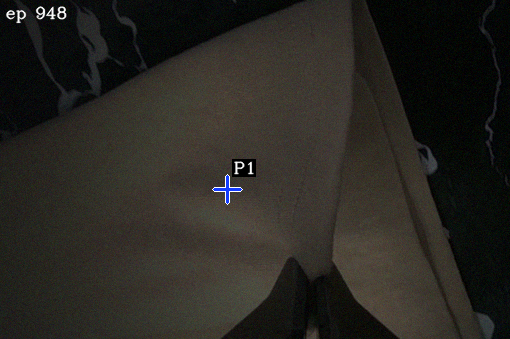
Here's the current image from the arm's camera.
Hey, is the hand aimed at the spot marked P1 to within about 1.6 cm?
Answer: Nope
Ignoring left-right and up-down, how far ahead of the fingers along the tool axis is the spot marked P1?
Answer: Roughly 4.7 cm
